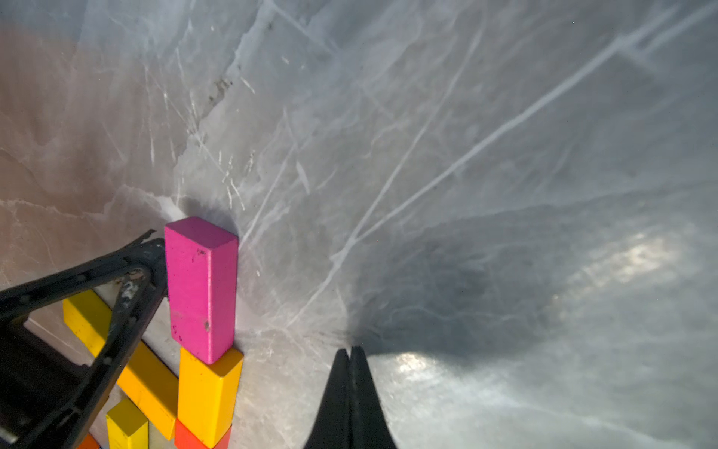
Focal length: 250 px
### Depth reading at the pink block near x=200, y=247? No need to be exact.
about 4 inches

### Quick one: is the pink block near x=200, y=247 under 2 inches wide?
yes

